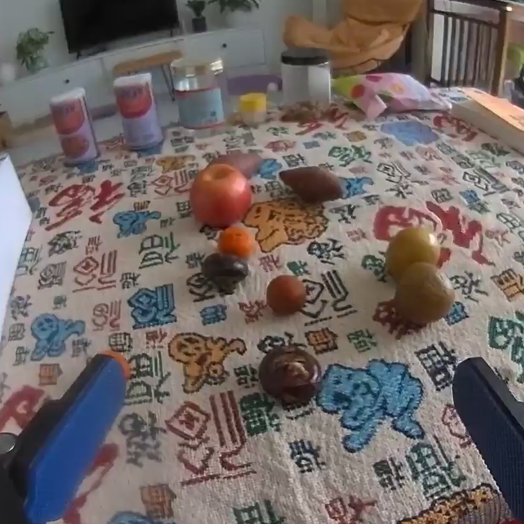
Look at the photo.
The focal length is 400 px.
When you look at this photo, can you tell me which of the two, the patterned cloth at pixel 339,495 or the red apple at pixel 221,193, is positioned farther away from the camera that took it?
red apple
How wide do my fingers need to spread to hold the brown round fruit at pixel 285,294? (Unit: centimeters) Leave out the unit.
3.1
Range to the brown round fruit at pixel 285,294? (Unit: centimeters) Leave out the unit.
30.6
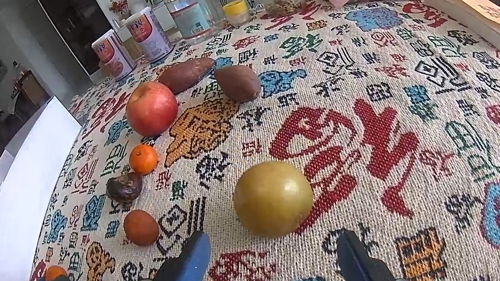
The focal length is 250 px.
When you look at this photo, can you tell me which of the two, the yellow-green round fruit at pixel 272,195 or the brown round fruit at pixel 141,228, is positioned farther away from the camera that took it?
brown round fruit
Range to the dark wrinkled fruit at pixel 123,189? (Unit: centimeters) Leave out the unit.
21.0
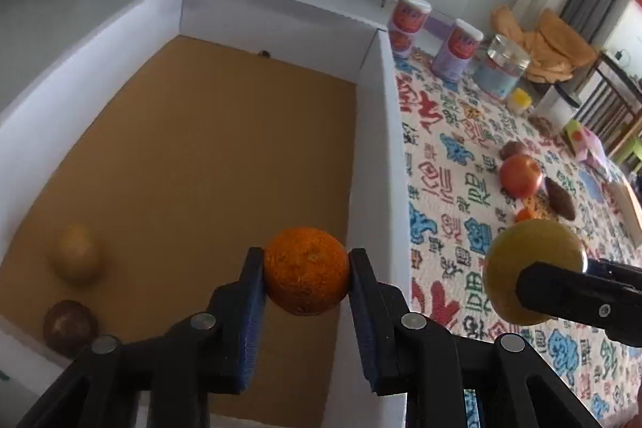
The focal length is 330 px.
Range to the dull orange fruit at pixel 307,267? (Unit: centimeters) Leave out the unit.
10.0
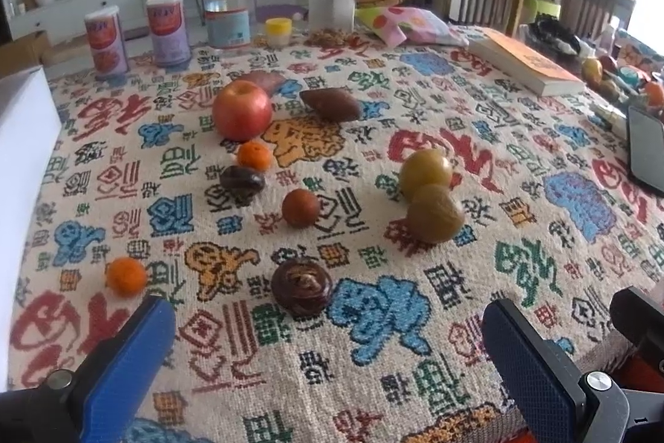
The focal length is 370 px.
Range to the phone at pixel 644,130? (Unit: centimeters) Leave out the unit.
40.6
